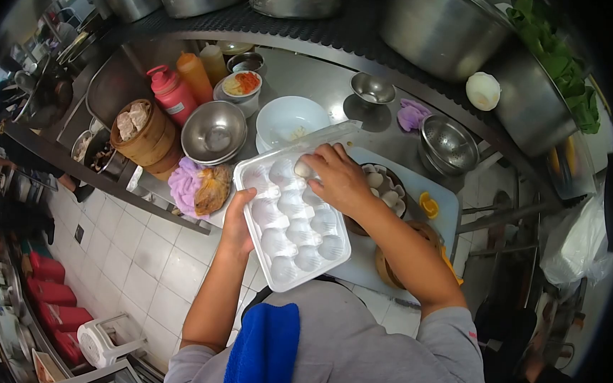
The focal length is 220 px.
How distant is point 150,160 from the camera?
43.5cm

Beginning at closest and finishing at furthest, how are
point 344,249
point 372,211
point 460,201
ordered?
1. point 372,211
2. point 344,249
3. point 460,201

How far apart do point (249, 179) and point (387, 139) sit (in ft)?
1.533

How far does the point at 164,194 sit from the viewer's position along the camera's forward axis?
21.13 inches

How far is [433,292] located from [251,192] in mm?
322

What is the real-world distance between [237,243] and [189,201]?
26.8 centimetres

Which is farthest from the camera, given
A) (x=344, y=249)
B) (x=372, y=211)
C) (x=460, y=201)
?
(x=460, y=201)

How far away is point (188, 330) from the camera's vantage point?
0.917ft

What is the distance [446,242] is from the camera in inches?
20.11

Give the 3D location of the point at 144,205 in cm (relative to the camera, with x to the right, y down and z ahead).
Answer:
(-57.4, 4.3, 62.9)

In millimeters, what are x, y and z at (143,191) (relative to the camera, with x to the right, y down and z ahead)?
(-757, -9, 820)

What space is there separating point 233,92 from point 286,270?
0.476m

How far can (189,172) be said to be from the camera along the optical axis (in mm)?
517

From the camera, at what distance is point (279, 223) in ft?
1.183

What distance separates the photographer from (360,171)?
35.0 centimetres

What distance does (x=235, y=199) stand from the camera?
0.311 metres

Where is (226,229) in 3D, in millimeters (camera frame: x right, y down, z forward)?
(-122, 58, 317)

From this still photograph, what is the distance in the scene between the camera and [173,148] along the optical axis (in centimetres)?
47.4

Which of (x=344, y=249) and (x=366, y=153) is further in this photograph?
(x=366, y=153)

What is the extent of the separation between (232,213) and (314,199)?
6.50 inches

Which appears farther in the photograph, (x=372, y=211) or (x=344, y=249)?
(x=344, y=249)

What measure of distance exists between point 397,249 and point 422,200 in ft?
1.035
